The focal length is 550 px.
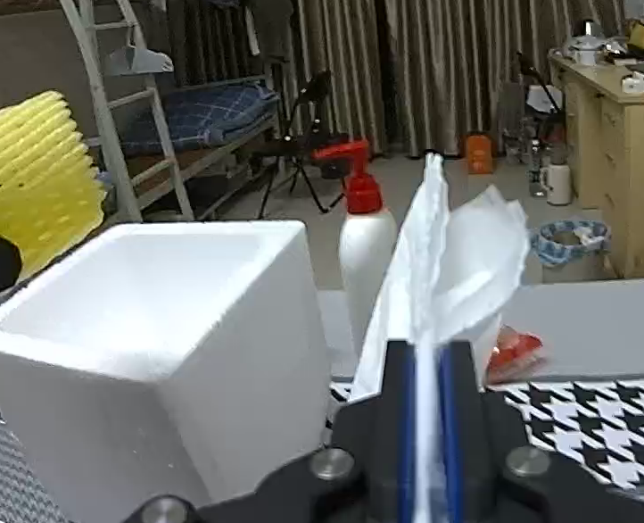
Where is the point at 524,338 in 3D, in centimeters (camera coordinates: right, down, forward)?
(16.4, 6.6, 42.6)

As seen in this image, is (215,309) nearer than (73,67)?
Yes

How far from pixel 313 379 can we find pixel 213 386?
0.444ft

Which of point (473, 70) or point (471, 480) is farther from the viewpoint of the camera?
point (473, 70)

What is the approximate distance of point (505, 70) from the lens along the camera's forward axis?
3.457 meters

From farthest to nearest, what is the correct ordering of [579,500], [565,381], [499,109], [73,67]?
[499,109] > [73,67] > [565,381] > [579,500]

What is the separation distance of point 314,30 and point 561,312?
364.2 centimetres

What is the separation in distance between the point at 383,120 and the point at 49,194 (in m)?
3.901

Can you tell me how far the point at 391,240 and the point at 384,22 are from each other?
3.694m

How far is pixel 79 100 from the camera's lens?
3.143 meters

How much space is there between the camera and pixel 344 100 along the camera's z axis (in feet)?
12.639

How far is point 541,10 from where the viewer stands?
3.223m

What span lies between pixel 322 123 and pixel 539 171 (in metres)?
1.489

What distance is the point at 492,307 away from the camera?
120mm

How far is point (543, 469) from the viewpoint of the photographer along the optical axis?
0.073 m

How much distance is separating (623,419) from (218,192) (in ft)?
10.480

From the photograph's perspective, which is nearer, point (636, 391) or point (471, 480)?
point (471, 480)

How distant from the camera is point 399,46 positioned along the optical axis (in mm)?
3587

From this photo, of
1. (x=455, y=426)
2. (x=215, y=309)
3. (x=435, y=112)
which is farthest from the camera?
(x=435, y=112)

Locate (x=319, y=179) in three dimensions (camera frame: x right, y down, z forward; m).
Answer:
(-0.019, -0.545, 3.667)

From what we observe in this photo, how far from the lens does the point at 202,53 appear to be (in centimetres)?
400.4

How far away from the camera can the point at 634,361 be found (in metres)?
0.403

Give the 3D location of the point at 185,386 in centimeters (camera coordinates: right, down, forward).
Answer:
(-6.2, 5.6, 23.5)
